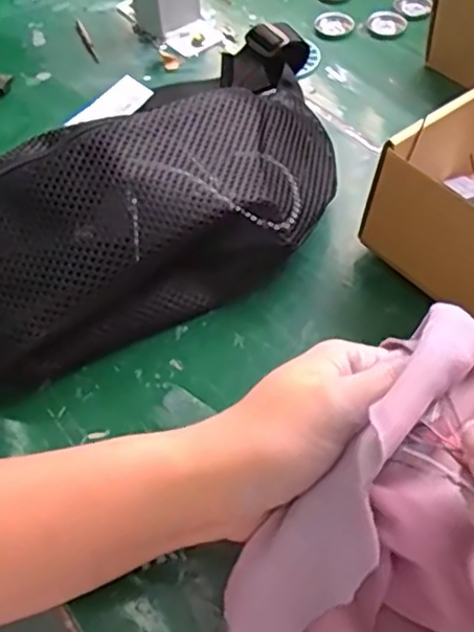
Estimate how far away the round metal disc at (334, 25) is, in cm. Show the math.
Edge pixels: (313, 25), (355, 25)
True size ≈ 3.4 cm
Size in the image = 355 − 313 = 42 px
Focal length ≈ 680 px
Depth = focal length × true size ÷ size in the image = 680 × 3.4 ÷ 42 = 55.0 cm
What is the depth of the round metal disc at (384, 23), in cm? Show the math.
Edge pixels: (365, 24), (407, 24)
True size ≈ 3.5 cm
Size in the image = 407 − 365 = 42 px
Depth = focal length × true size ÷ size in the image = 680 × 3.5 ÷ 42 = 56.7 cm
